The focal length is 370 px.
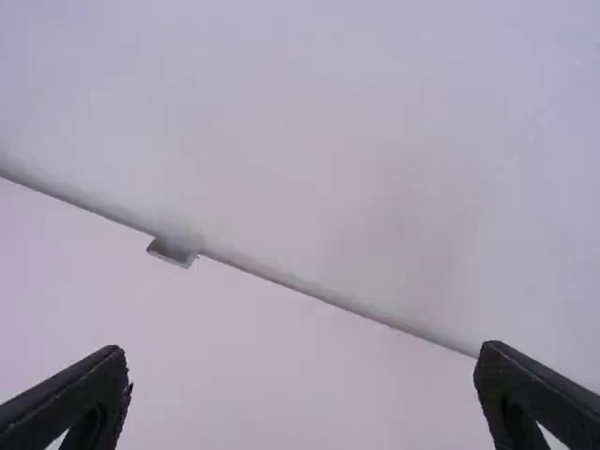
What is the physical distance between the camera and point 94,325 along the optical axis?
419 mm

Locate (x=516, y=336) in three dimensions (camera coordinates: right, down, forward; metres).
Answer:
(0.295, 0.146, 0.500)

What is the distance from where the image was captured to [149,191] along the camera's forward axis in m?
0.51

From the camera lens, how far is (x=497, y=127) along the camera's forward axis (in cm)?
33.6

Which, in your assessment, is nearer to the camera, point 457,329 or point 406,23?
point 406,23

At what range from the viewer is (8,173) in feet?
1.82

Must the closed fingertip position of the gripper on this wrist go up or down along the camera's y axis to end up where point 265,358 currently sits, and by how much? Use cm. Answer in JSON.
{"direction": "down", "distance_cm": 12.2}

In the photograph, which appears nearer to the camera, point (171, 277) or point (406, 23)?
point (406, 23)

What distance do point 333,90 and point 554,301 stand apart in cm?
36.9

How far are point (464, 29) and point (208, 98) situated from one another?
0.25 meters

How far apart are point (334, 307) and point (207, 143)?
28.0cm

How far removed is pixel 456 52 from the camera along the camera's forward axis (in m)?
0.31

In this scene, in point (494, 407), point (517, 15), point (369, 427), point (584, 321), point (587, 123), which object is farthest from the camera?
point (584, 321)

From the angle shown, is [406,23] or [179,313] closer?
[406,23]

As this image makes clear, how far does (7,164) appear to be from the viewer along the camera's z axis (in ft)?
1.78

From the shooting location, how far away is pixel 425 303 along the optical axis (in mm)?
504

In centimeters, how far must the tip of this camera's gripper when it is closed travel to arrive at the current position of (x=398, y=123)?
31.2

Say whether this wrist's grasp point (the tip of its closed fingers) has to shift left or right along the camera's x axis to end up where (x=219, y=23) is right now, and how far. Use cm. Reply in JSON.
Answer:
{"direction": "left", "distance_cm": 7.7}

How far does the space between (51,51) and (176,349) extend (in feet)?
1.20

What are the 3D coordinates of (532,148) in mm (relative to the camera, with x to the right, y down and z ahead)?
(216, -75, 339)

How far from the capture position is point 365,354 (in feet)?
1.59

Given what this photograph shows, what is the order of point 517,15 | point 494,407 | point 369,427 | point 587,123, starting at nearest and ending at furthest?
1. point 494,407
2. point 517,15
3. point 587,123
4. point 369,427

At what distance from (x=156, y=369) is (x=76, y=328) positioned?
103 millimetres

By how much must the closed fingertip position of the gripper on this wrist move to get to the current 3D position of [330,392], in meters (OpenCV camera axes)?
(0.034, 0.160, 0.344)

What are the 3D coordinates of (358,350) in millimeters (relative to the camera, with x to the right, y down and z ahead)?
(76, 160, 488)

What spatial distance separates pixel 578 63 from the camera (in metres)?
0.29

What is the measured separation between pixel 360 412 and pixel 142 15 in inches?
19.19
